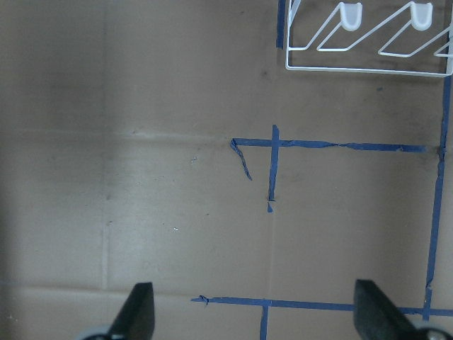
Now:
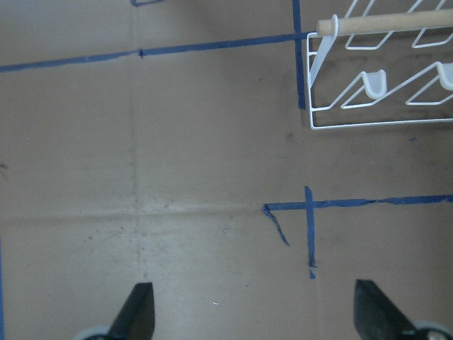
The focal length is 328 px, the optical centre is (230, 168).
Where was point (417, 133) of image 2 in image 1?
[384, 84]
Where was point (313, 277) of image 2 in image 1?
[271, 211]
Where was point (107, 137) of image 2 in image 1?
[76, 55]
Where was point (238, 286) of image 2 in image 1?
[200, 215]
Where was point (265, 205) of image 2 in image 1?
[233, 140]
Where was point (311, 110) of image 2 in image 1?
[288, 49]
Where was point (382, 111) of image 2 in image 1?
[355, 58]
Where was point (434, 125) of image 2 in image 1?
[401, 78]
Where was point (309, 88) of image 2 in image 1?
[289, 26]
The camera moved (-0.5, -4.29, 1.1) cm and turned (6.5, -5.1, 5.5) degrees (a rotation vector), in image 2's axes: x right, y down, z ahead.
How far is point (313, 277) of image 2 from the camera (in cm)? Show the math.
Match in image 1: (271, 211)
Lens distortion: small
With the camera's turn undone = (271, 211) rotated by (-6.5, 5.1, -5.5) degrees = (308, 245)
Disparity in y = 245 - 277 = -32 px
Pixels from centre = 245 - 168 = 77 px
Depth = (focal length × move down - pixels from centre × move ahead) / disparity = (328 × (-4.29) - 77 × 1.1) / (-32) = (-1407.12 - 84.7) / (-32) = -1491.82 / (-32) = 46.6 cm
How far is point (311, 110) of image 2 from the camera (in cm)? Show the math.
Match in image 1: (288, 49)
Lens distortion: small
With the camera's turn undone = (288, 49) rotated by (-6.5, 5.1, -5.5) degrees = (306, 82)
Disparity in y = 82 - 110 = -28 px
Pixels from centre = 82 - 168 = -86 px
Depth = (focal length × move down - pixels from centre × move ahead) / disparity = (328 × (-4.29) - (-86) × 1.1) / (-28) = (-1407.12 - (-94.6)) / (-28) = -1312.52 / (-28) = 46.9 cm
